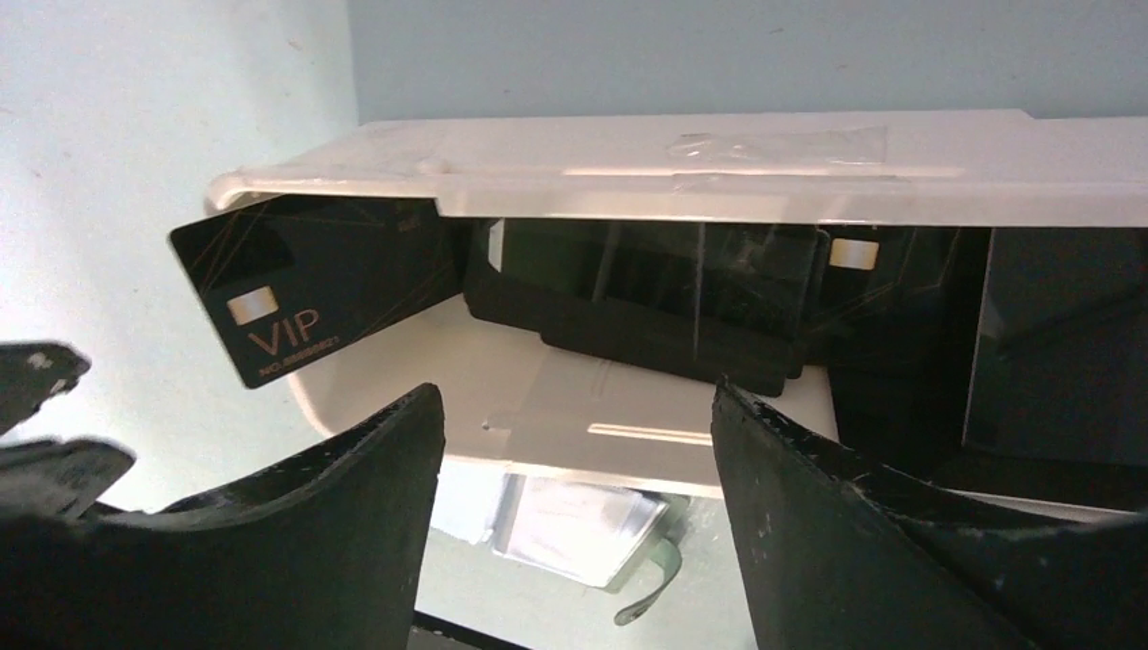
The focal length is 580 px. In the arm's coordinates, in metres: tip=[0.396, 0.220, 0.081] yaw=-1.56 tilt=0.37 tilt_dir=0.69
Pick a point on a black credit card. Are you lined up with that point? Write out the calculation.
Black credit card: pixel (313, 270)
Where the gripper would land: (612, 299)
Gap right in the image ~ -0.084 m
Gap up in the image ~ 0.016 m
Image right, in the arm's axes = (cos(yaw), sin(yaw)) = (cos(-1.56), sin(-1.56)) = (0.011, -1.000)
Image up, in the arm's axes = (-sin(yaw), cos(yaw)) = (1.000, 0.011)
Move = gap right * image right + gap up * image up = -0.084 * (0.011, -1.000) + 0.016 * (1.000, 0.011) = (0.015, 0.084) m
Goal = tip + move = (0.396, 0.220) + (0.015, 0.084) = (0.411, 0.304) m
Distance to move = sqrt(0.015**2 + 0.084**2) = 0.085 m
Lined up (within 0.02 m)? 0.085 >= 0.02, so no
